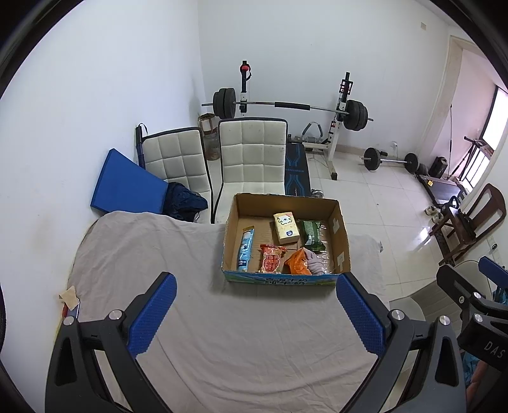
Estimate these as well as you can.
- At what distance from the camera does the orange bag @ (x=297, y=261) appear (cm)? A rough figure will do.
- About 49 centimetres
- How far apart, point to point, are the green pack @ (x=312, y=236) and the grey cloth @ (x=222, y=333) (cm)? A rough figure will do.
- About 36 centimetres
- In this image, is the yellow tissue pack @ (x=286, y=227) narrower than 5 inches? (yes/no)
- Yes
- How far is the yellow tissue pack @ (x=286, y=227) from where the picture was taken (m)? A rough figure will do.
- About 0.57 metres
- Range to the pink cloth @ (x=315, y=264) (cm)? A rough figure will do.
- About 50 centimetres
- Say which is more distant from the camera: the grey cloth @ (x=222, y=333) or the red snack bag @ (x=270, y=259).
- The red snack bag
